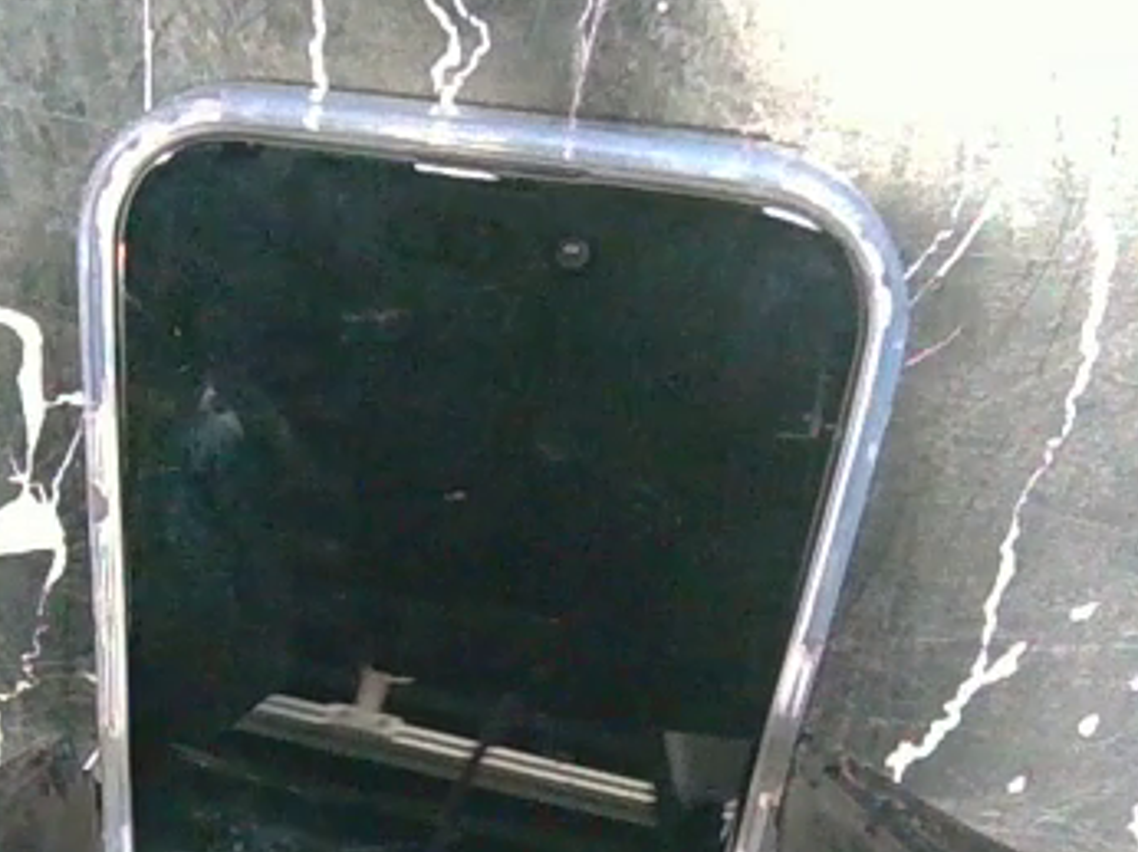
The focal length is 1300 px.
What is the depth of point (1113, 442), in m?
0.13
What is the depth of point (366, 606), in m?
0.14
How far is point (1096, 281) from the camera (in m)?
0.12
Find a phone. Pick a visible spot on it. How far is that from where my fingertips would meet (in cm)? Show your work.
Where the fingertips would meet: pixel (432, 770), depth ≈ 14.9 cm
Phone: pixel (485, 412), depth ≈ 13.1 cm
Forward = object depth - fingertip depth = 13.1 - 14.9 = -1.8 cm
Right of the fingertips ≈ 0.5 cm
Down from the fingertips ≈ -3.9 cm
Total distance = sqrt(forward^2 + right^2 + down^2) = sqrt((-1.8)^2 + 0.5^2 + (-3.9)^2) = 4.3 cm
